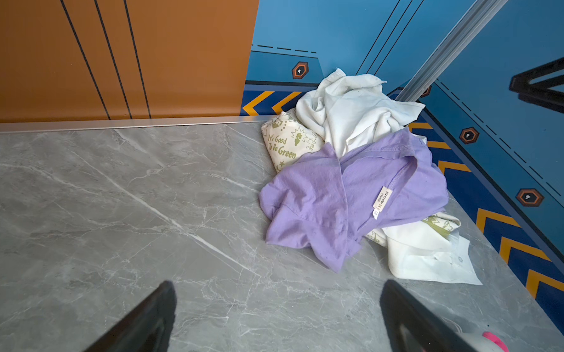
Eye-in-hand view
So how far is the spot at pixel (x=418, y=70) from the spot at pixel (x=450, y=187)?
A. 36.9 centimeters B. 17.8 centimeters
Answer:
A
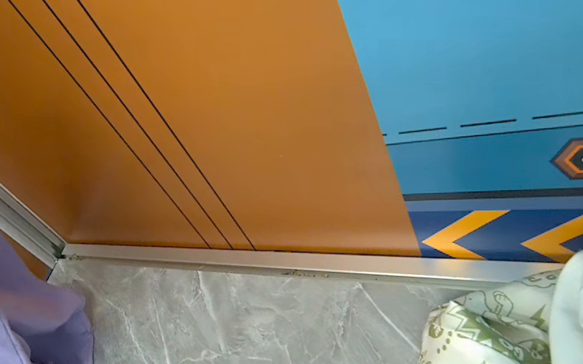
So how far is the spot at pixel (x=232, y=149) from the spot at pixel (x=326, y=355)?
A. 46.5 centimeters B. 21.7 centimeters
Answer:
B
